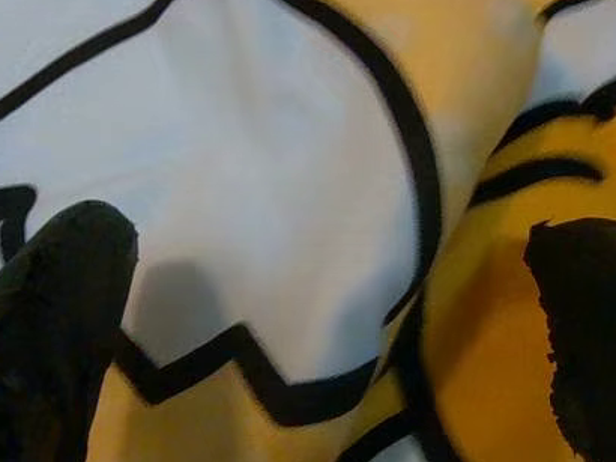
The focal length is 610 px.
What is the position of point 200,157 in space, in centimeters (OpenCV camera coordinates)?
(-2.3, -1.6, 12.7)

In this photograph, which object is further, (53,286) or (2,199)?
(2,199)

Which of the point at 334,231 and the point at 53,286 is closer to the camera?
the point at 53,286

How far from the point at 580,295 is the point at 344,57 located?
6.7cm

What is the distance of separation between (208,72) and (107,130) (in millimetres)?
26

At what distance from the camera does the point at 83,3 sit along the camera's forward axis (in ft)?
0.50

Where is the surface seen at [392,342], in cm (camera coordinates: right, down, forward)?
(1.6, 2.1, 11.5)

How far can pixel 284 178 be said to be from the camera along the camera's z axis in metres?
0.12

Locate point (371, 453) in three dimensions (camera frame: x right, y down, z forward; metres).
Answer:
(0.011, 0.040, 0.112)

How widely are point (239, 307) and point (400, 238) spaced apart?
0.03 m

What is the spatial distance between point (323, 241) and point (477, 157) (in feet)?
0.11

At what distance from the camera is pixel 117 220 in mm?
97

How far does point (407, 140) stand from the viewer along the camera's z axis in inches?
4.54

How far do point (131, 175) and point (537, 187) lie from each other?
8.5 centimetres

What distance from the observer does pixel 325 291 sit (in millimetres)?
108

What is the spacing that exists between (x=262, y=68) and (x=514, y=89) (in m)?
0.05

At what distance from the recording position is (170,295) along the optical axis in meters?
0.12

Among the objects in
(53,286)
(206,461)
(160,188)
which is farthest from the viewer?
(160,188)

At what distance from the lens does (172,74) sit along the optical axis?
0.14 m

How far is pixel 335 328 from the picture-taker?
106mm

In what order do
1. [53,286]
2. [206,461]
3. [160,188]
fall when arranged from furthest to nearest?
[160,188]
[206,461]
[53,286]

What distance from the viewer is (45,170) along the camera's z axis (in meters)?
0.14
